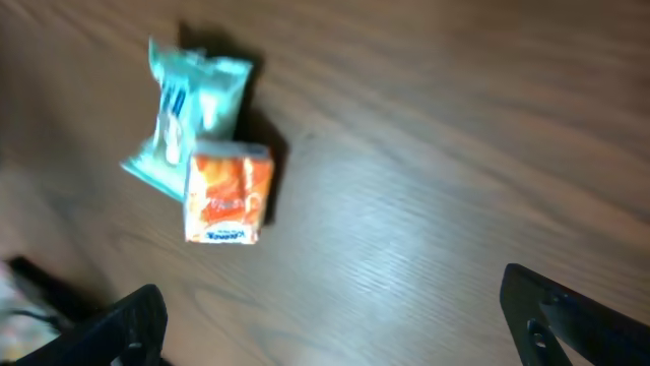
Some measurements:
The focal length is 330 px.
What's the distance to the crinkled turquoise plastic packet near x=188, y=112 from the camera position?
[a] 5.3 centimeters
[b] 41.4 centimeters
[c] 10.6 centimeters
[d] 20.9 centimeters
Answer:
[d]
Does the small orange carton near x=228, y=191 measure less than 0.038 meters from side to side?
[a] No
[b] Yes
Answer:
[a]
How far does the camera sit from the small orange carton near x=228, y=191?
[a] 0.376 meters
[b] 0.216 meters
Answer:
[b]
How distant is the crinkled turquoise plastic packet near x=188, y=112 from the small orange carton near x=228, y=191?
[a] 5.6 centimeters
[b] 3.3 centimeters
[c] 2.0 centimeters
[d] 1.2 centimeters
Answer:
[a]
